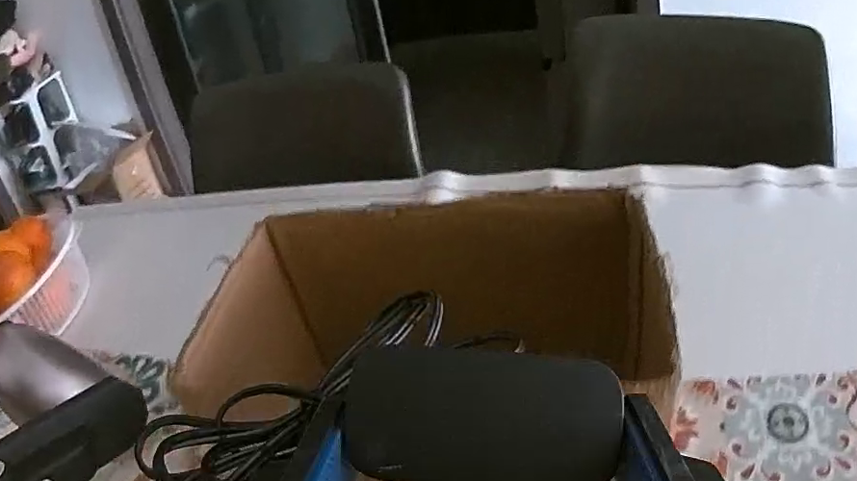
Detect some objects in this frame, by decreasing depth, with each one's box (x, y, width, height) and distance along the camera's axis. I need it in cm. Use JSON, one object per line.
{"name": "black chair", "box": [189, 63, 235, 129], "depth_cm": 73.3}
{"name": "black chair", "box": [563, 15, 272, 153], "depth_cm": 72.6}
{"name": "orange fruit", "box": [10, 215, 42, 56], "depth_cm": 60.8}

